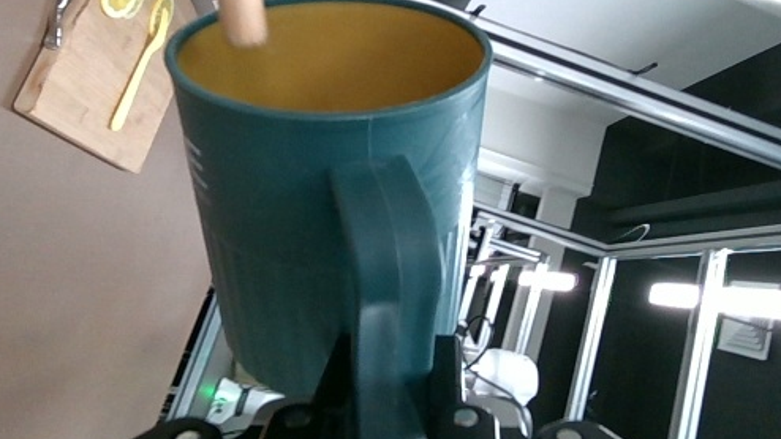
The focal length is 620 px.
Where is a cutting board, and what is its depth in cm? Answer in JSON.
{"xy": [73, 87], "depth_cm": 60.1}
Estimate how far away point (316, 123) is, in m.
0.122
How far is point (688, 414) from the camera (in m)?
1.302
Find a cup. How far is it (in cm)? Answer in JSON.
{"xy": [332, 135], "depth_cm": 12.3}
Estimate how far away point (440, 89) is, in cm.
18.3
